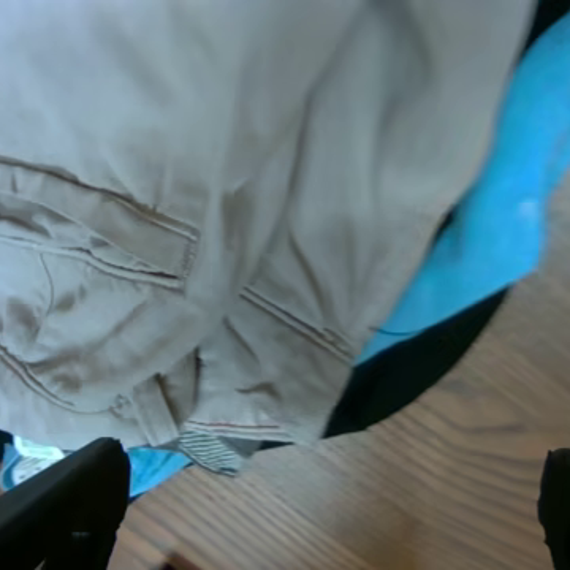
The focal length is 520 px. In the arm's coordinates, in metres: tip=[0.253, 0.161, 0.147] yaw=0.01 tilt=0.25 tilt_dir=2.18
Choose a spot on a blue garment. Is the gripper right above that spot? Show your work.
Blue garment: pixel (526, 206)
Going straight down, the gripper lands at: (376, 304)
Error right in the image ≈ 0.054 m
Error up in the image ≈ 0.038 m
Image right, in the arm's axes = (cos(yaw), sin(yaw)) = (cos(0.01), sin(0.01)) = (1.000, 0.010)
Image up, in the arm's axes = (-sin(yaw), cos(yaw)) = (-0.010, 1.000)
Move = error right * image right + error up * image up = 0.054 * (1.000, 0.010) + 0.038 * (-0.010, 1.000) = (0.054, 0.039) m
Goal = tip + move = (0.253, 0.161) + (0.054, 0.039) = (0.307, 0.200) m
Length of the move = sqrt(0.054^2 + 0.039^2) = 0.067 m
Lined up (within 0.02 m)? 0.067 >= 0.02, so no
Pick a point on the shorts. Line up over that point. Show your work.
Shorts: pixel (98, 206)
Going straight down, the gripper lands at: (376, 304)
Error right in the image ≈ -0.095 m
Error up in the image ≈ 0.039 m
Image right, in the arm's axes = (cos(yaw), sin(yaw)) = (cos(0.01), sin(0.01)) = (1.000, 0.010)
Image up, in the arm's axes = (-sin(yaw), cos(yaw)) = (-0.010, 1.000)
Move = error right * image right + error up * image up = -0.095 * (1.000, 0.010) + 0.039 * (-0.010, 1.000) = (-0.095, 0.038) m
Goal = tip + move = (0.253, 0.161) + (-0.095, 0.038) = (0.158, 0.199) m
Length of the move = sqrt((-0.095)^2 + 0.038^2) = 0.102 m
Lined up already (within 0.02 m)? 0.102 >= 0.02, so no
